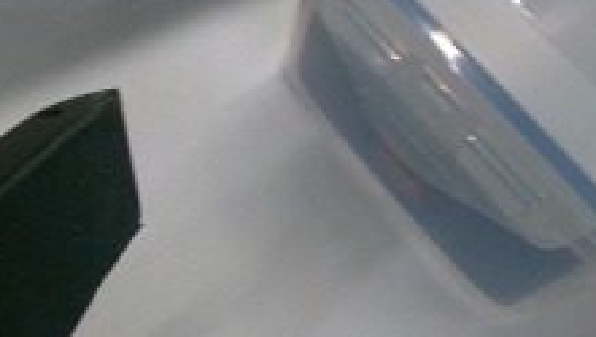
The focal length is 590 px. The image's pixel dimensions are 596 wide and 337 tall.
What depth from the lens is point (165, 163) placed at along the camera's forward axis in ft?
0.57

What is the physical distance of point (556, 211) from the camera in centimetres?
12.5

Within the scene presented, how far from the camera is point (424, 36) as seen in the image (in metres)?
0.13

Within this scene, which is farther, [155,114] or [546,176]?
[155,114]

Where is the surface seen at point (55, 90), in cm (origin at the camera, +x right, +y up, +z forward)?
(-7.0, 2.3, 17.7)

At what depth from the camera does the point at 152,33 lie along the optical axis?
194mm

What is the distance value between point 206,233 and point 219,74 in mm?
55

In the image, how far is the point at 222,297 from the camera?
15.9 centimetres

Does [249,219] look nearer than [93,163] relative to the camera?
No

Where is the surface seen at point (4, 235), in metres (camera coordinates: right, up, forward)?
(-0.032, -0.007, 0.069)

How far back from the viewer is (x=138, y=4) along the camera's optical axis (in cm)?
19.8

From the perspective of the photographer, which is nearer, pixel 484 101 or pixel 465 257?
pixel 484 101

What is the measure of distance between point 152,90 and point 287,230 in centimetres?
6.0

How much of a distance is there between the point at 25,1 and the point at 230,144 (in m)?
0.08

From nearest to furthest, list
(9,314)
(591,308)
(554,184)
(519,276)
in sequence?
(9,314)
(554,184)
(519,276)
(591,308)

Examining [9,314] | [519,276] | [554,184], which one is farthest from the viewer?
[519,276]

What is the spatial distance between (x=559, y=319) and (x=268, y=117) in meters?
0.11

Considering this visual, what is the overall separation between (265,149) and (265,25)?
0.05 meters

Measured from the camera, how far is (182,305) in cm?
15.6

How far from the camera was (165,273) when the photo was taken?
15.9 cm

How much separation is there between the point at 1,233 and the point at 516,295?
14.0 centimetres

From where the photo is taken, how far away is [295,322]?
0.16m

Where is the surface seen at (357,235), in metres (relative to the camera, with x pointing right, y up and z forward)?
(0.018, -0.020, 0.175)
